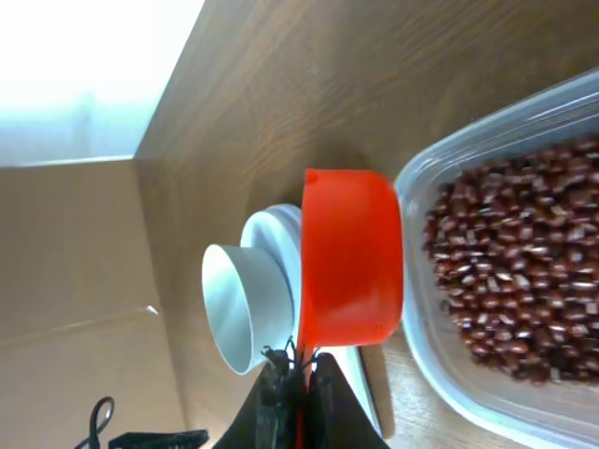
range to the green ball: not in the image
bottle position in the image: not visible
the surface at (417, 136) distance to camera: 26 cm
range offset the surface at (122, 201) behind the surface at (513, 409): 95 cm
